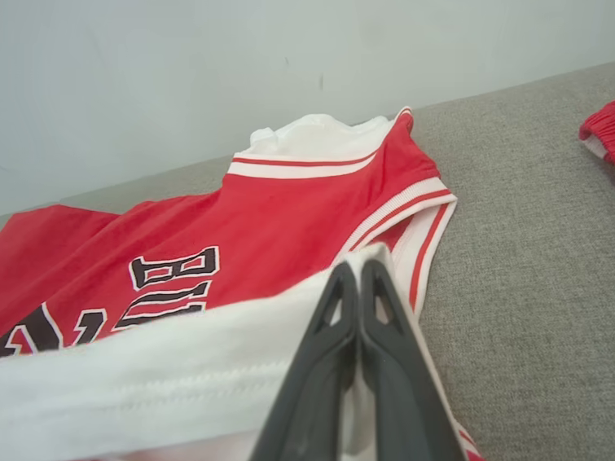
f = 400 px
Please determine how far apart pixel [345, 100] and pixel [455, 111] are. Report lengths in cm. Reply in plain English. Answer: The vector from pixel [345, 100] to pixel [455, 111] has a length of 23.0 cm.
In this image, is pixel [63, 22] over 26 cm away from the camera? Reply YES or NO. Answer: YES
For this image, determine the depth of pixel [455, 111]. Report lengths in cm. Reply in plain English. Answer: Pixel [455, 111] lies at roughly 31.1 cm from the camera.
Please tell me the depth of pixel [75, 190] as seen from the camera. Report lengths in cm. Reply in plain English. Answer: Pixel [75, 190] has a depth from the camera of 70.4 cm.
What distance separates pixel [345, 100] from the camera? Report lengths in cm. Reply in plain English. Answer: Pixel [345, 100] is at a depth of 51.9 cm.
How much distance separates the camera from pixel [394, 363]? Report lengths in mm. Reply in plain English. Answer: Relative to the camera, pixel [394, 363] sits at a depth of 70 mm.
